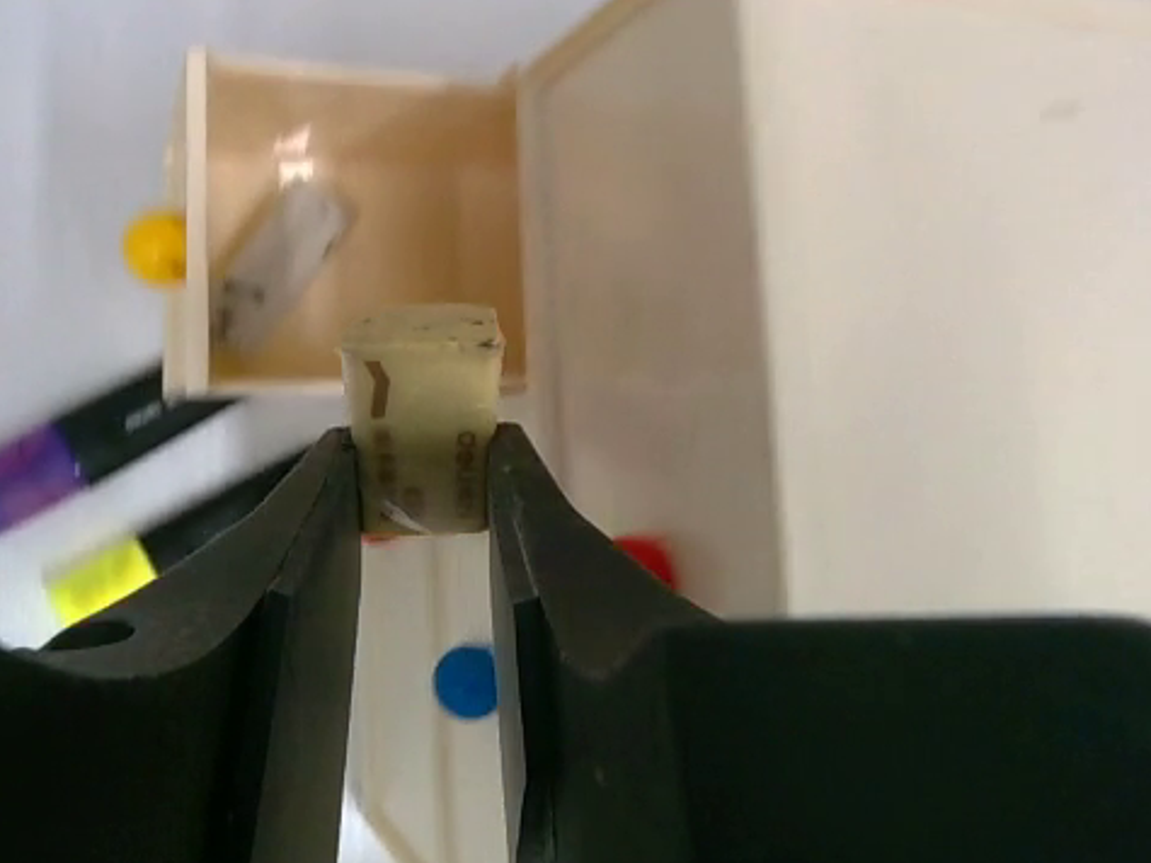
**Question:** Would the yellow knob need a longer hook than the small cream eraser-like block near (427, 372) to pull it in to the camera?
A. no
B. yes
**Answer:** B

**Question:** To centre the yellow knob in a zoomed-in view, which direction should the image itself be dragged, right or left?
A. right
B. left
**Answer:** A

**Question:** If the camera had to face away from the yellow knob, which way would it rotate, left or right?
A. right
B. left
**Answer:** A

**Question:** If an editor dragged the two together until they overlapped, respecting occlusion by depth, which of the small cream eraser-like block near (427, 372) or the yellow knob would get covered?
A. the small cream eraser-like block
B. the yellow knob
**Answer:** B

